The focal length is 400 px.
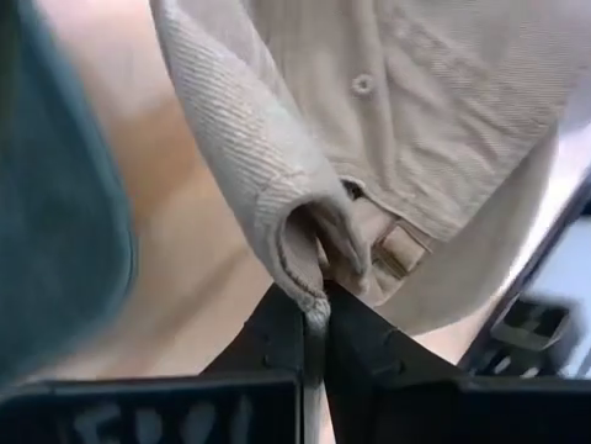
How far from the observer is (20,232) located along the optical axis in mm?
158

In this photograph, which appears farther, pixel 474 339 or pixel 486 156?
pixel 474 339

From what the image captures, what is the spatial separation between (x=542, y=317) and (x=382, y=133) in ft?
0.768

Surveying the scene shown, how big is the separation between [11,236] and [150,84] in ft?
0.324

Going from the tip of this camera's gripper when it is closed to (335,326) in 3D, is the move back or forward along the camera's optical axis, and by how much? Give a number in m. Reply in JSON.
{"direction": "back", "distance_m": 0.031}

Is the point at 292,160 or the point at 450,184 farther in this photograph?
the point at 450,184

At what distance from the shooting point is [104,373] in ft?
0.618

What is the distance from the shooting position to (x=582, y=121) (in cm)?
41.3

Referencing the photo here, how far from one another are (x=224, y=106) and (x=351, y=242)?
4.3 centimetres

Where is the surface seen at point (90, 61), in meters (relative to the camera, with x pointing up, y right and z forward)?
(0.078, -0.100, 0.188)

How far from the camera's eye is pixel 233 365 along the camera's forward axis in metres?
0.061

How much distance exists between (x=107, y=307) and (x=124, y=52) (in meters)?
0.126

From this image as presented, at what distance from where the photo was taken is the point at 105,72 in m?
0.192

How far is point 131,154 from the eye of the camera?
0.197 meters

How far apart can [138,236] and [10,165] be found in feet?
0.209

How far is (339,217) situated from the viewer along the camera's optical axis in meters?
0.091

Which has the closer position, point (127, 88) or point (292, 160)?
point (292, 160)

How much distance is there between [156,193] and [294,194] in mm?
141

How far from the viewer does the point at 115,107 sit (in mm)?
194

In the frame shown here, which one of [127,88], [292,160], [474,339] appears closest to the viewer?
[292,160]

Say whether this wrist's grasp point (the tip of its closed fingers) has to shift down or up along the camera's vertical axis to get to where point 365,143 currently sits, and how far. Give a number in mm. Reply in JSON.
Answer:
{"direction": "up", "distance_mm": 52}

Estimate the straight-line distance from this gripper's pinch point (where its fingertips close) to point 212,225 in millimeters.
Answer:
122

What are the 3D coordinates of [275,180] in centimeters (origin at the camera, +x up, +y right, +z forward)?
(0.9, -0.4, 8.4)

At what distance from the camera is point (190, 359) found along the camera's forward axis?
8.29 inches

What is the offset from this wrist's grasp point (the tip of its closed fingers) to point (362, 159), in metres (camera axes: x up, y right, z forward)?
(0.046, 0.022, 0.055)

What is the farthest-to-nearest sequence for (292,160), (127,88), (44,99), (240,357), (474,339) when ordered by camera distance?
(474,339), (127,88), (44,99), (292,160), (240,357)

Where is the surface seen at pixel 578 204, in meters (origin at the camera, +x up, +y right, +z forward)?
(0.018, 0.279, 0.404)
